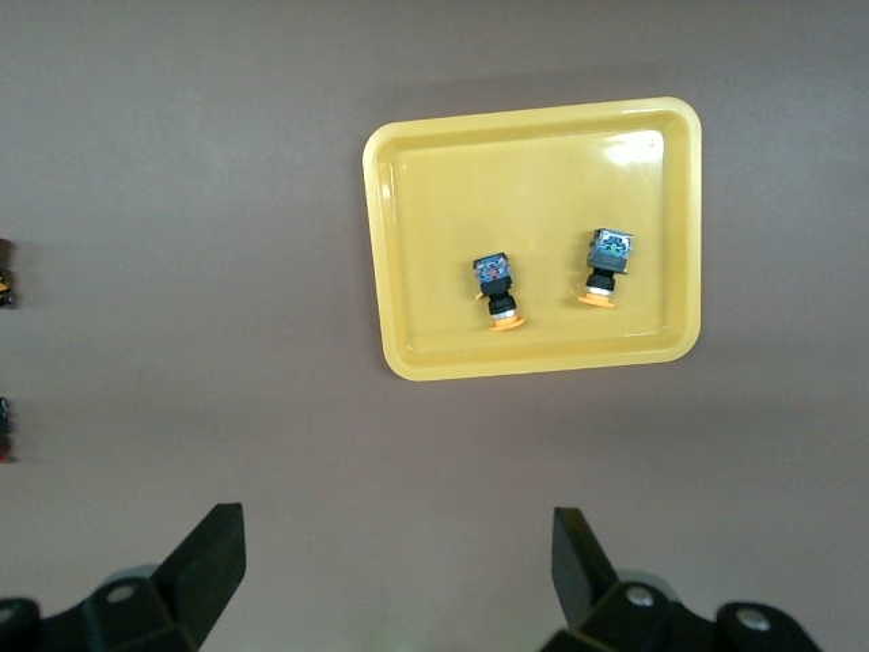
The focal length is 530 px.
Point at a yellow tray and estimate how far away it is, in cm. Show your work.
Position in the image: (463, 189)
Edges: (374, 255), (700, 226)
Size in pixels = sqrt((700 - 374)^2 + (255 - 226)^2) = 327 px
Physical size ≈ 33.4 cm
Depth = focal length * physical size / size in pixels = 530 * 33.4 / 327 = 54.1 cm
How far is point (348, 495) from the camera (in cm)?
61.8
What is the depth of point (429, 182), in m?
0.551
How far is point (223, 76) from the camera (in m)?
0.537
